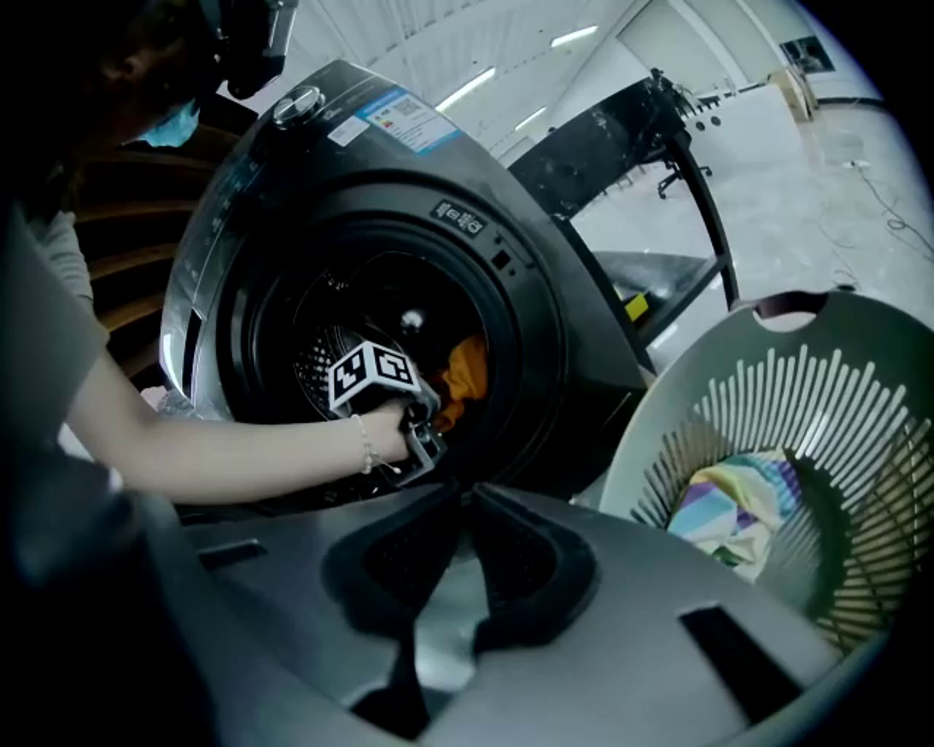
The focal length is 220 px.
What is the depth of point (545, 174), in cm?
30.2
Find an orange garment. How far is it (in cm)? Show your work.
Location: (464, 377)
Opposite edges: (457, 419), (473, 336)
Size in the image = sqrt((473 - 457)^2 + (419 - 336)^2) = 85 px
Actual size: about 14.5 cm
Distance from the camera = focal length * actual size / size in the image = 220 * 14.5 / 85 = 37.5 cm
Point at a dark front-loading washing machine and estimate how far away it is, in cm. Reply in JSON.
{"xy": [355, 219], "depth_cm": 19.2}
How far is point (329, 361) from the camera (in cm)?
60.2
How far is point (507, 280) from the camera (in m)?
0.24
